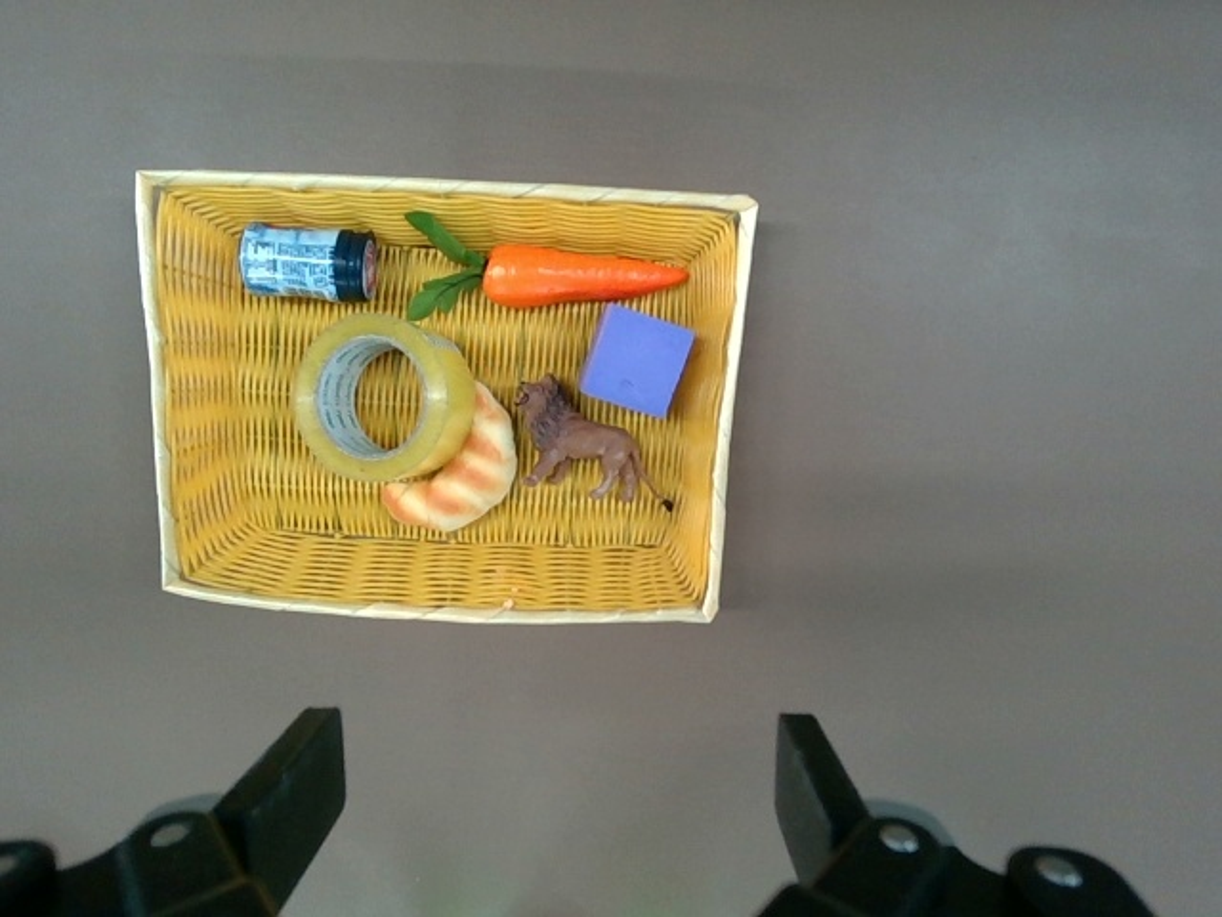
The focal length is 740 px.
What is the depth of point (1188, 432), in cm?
58.0
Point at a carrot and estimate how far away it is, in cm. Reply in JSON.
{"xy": [520, 276], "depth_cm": 50.3}
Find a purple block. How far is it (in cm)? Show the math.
Location: (638, 354)
Endpoints: (620, 406), (651, 318)
Size in the image = sqrt((651 - 620)**2 + (406 - 318)**2) = 93 px
Actual size ~ 6.2 cm
Distance from the camera = focal length * actual size / size in the image = 740 * 6.2 / 93 = 49.3 cm
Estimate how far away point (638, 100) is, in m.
0.519
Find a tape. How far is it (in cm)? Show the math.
Location: (354, 342)
Endpoints: (294, 398), (474, 398)
Size in the image = 474 - 294 = 180 px
Actual size ~ 11.9 cm
Distance from the camera = focal length * actual size / size in the image = 740 * 11.9 / 180 = 48.9 cm
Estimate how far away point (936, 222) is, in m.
0.543
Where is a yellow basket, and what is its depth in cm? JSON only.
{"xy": [264, 530], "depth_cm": 56.1}
